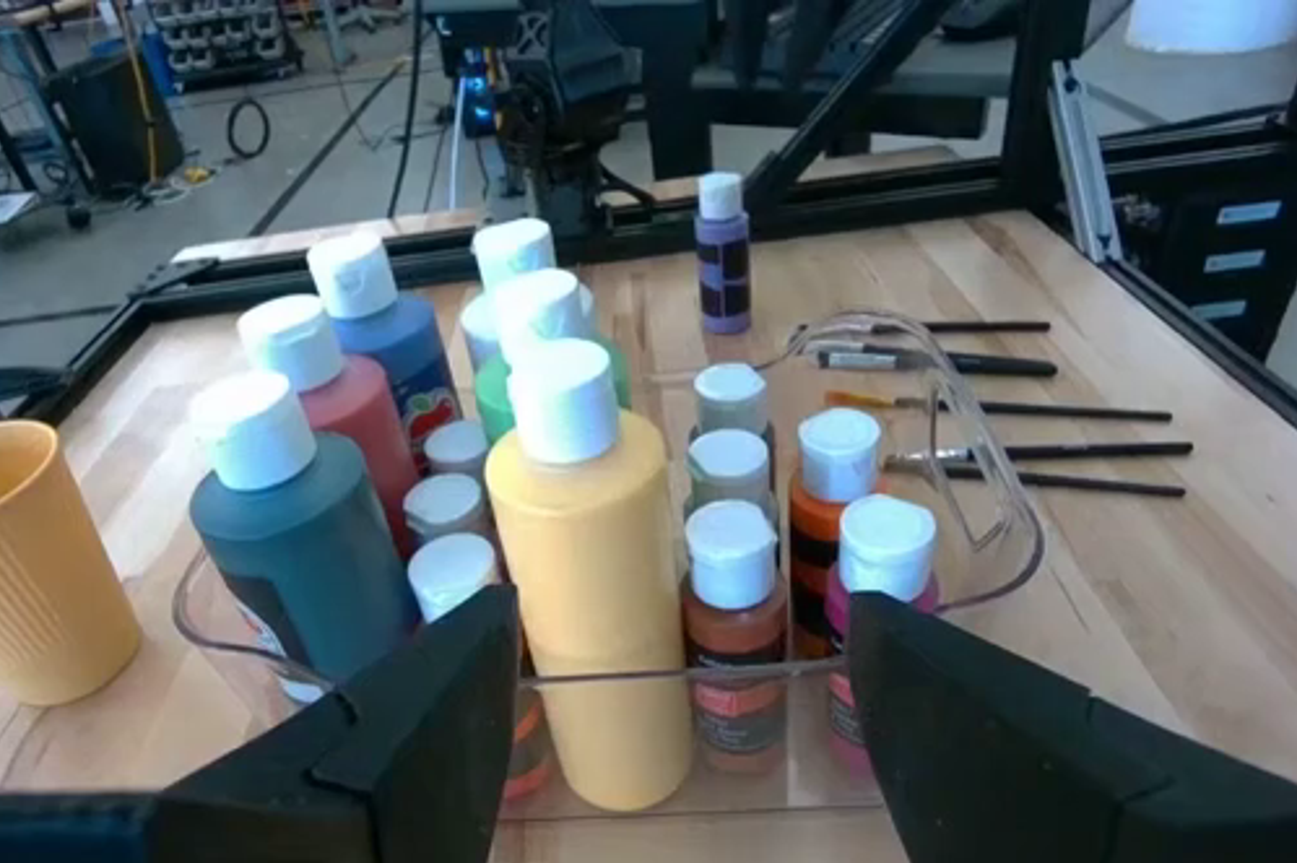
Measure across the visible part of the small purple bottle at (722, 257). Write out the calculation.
True size: about 10.2 cm
Edges: (719, 172), (725, 333)
Size in pixels = sqrt((725 - 719)^2 + (333 - 172)^2) = 161 px
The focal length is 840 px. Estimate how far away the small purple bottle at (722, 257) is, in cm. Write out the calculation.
Distance = focal length * true size / size in pixels = 840 * 10.2 / 161 = 53.2 cm
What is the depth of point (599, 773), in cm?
27.5
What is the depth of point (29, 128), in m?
3.819
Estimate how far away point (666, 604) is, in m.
0.243
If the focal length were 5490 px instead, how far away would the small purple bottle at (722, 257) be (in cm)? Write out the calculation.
Distance = focal length * true size / size in pixels = 5490 * 10.2 / 161 = 347.8 cm
